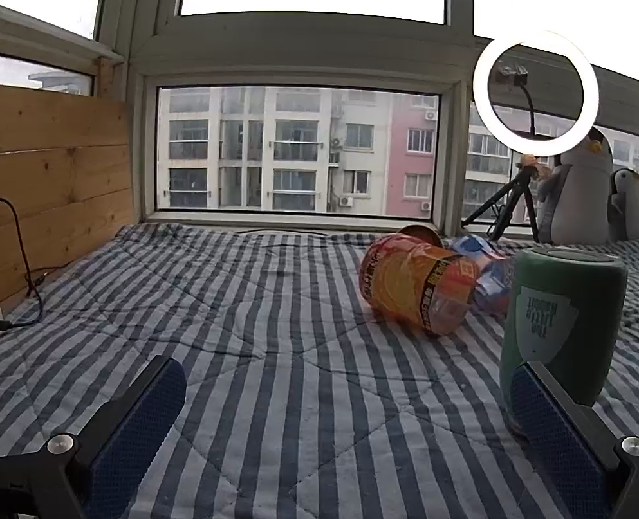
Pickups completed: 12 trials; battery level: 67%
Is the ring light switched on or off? The ring light is switched on.
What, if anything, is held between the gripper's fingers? The gripper isn't holding anything; its fingers are spread apart.
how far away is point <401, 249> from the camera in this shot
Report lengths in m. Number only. 0.379
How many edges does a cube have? A cube has twelve edges.
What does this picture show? A striped quilted surface by a window holds a few containers, a lit ring light on a tripod and penguin plush toys, with apartment buildings visible outside.
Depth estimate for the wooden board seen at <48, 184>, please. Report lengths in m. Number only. 0.488
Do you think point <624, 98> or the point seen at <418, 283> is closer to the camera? point seen at <418, 283>
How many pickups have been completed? 12 trials have been completed.
